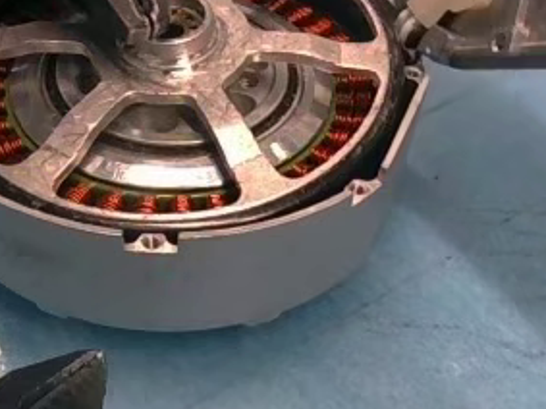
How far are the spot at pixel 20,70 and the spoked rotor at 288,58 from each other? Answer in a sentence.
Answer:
The real-world distance between the spot at pixel 20,70 and the spoked rotor at 288,58 is approximately 51 millimeters.
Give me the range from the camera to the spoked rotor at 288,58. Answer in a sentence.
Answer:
Measured from the camera, the spoked rotor at 288,58 is 152 millimeters away.
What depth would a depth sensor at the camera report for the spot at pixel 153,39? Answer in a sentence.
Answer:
The camera is separated from the spot at pixel 153,39 by 141 millimeters.
